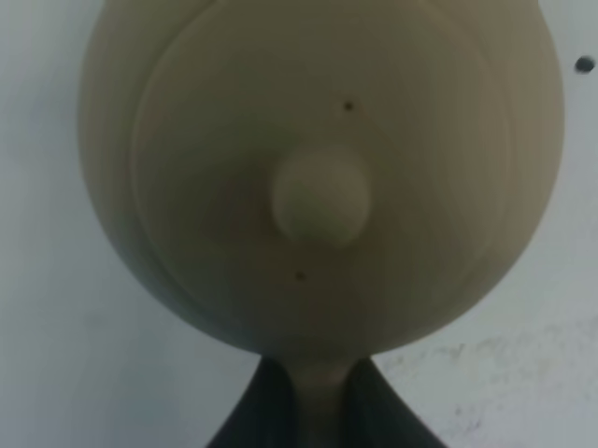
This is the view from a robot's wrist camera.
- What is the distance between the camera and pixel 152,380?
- The depth is 224 millimetres.
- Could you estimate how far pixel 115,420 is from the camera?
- Somewhere near 225 millimetres.
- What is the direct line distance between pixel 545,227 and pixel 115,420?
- About 183 millimetres, straight-line.
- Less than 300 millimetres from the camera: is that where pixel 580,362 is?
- yes
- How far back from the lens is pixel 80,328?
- Pixel 80,328 sits about 222 millimetres away.
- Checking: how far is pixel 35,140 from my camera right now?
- Estimated at 215 millimetres.
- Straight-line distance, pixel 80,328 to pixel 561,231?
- I'd say 189 millimetres.
